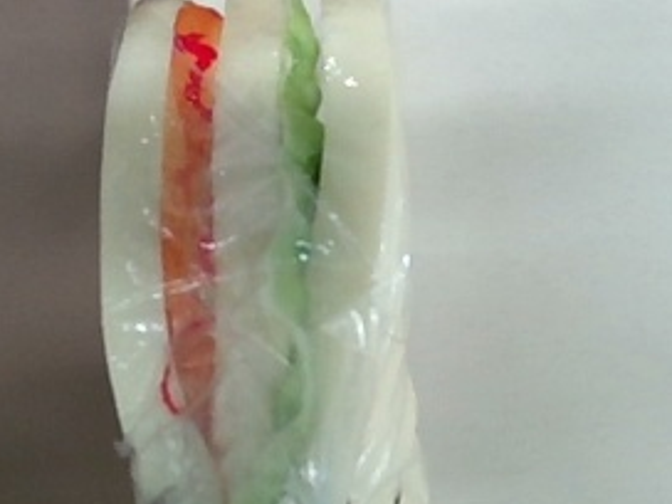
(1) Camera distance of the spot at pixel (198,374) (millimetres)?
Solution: 137 millimetres
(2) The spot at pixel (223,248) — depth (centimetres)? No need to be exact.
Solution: 14 centimetres
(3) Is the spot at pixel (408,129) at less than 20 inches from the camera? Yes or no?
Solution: yes
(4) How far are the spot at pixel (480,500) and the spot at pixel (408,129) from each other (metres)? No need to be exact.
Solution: 0.11 metres
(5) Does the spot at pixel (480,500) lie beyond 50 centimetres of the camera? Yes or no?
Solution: no
